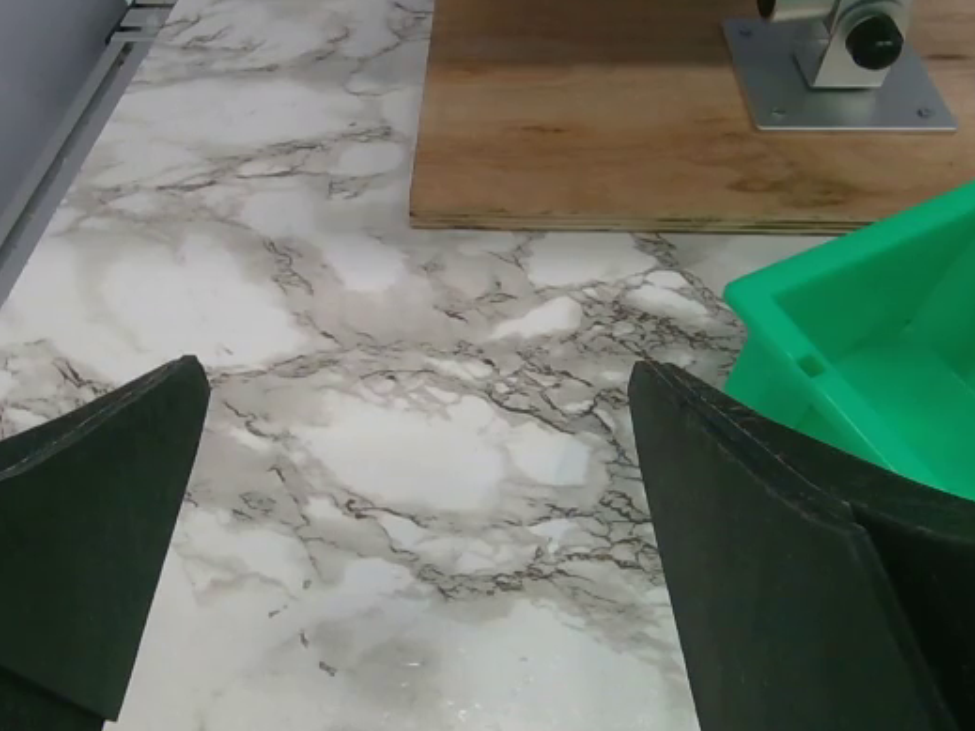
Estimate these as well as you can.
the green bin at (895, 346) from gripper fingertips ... 238 millimeters
